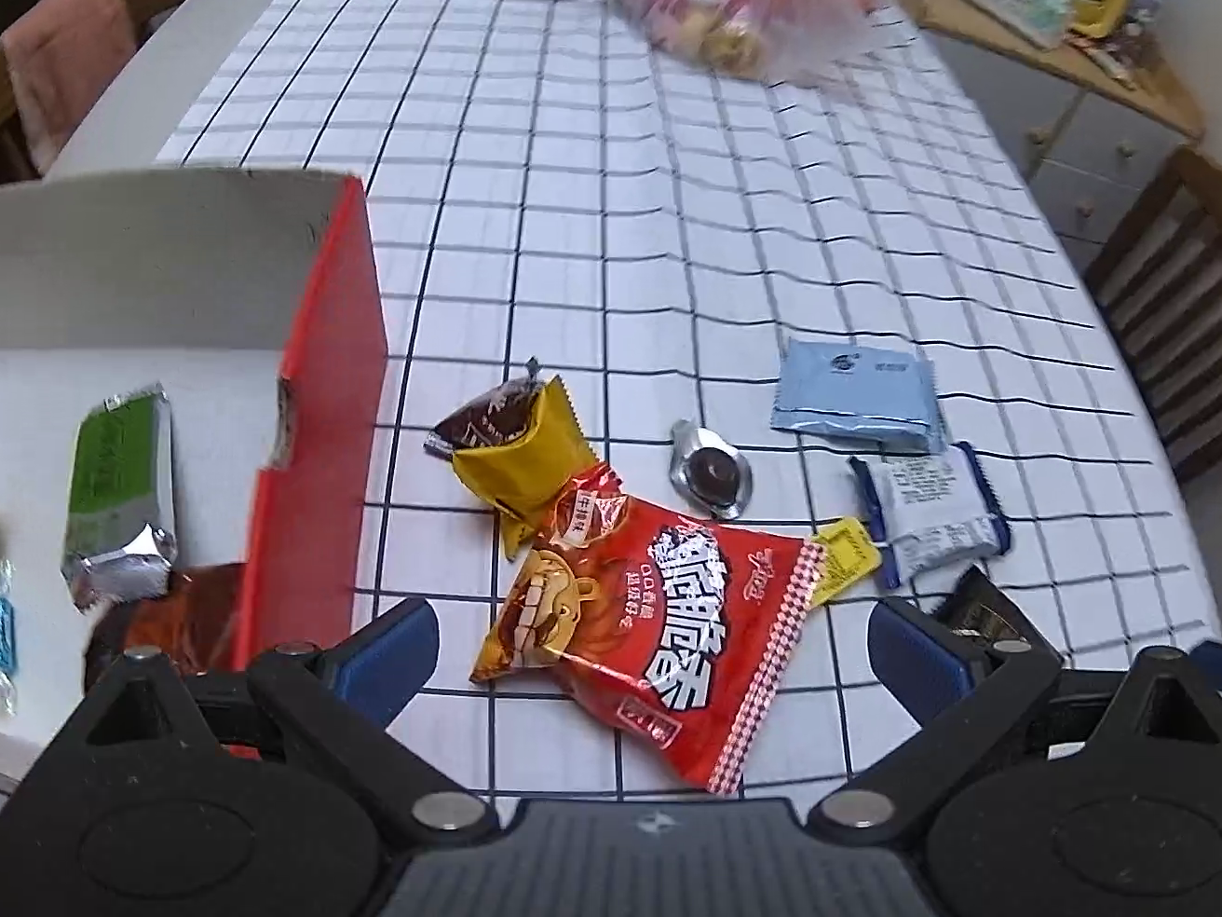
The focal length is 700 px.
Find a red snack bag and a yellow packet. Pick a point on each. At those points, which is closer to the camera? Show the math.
Red snack bag: pixel (664, 618), depth ≈ 23.5 cm
Yellow packet: pixel (846, 539), depth ≈ 29.9 cm
Compare the depths: 23.5 < 29.9
Closer to the camera: red snack bag
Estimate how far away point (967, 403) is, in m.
0.372
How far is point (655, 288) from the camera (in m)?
0.367
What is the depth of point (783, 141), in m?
0.477
